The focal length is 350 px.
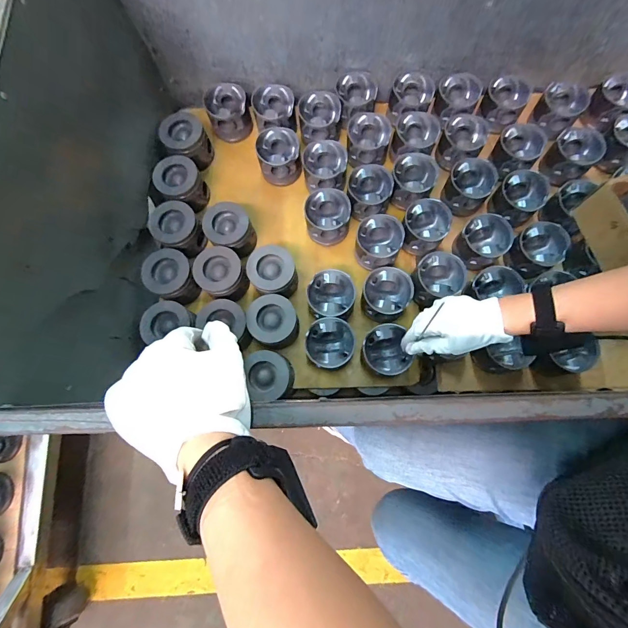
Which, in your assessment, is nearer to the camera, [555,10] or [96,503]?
[555,10]

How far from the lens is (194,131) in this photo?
0.74 m

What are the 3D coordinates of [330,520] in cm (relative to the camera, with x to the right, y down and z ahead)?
(4.0, 50.7, 83.7)

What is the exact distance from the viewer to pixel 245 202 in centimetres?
75.8

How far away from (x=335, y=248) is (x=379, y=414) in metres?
0.49

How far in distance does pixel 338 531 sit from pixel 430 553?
0.41 metres

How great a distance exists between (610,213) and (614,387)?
32.1 centimetres

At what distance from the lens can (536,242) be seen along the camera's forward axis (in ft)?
2.20

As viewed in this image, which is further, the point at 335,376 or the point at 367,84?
the point at 367,84

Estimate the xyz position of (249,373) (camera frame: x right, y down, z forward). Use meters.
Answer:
(-0.110, 0.103, 0.598)

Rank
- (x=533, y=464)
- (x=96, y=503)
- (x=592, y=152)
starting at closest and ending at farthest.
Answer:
(x=533, y=464)
(x=592, y=152)
(x=96, y=503)

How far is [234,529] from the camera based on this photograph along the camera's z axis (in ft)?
0.59

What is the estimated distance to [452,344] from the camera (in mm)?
462

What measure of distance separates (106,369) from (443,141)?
2.520 ft

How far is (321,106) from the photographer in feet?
2.42

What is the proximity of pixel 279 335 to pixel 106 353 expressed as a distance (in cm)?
27.0

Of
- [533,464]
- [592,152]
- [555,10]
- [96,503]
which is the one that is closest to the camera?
[533,464]

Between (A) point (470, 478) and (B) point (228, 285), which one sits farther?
(B) point (228, 285)

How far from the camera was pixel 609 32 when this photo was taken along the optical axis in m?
0.65

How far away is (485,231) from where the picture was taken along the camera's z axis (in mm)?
661

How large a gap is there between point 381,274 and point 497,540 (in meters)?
0.44

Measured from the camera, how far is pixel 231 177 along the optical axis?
77.0cm

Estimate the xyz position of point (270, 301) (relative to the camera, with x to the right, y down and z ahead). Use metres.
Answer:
(-0.077, -0.022, 0.625)
